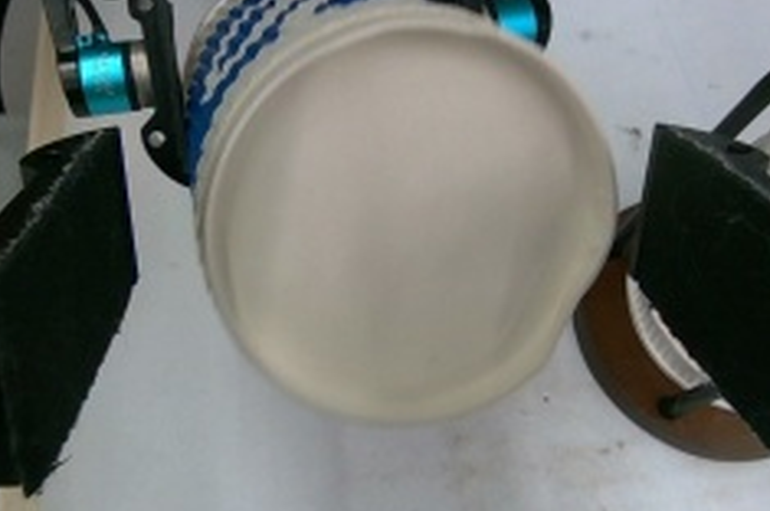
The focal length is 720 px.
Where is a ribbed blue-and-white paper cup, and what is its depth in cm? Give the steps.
Location: (401, 162)
Opposite edges: (319, 403), (444, 6)
Size in the image = √((444 - 319)² + (403 - 6)²) = 416 px
True size ≈ 6.7 cm
Distance = focal length · true size / size in the image = 720 · 6.7 / 416 = 11.6 cm
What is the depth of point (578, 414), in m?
0.27
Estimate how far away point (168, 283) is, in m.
0.27
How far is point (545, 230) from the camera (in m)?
0.11
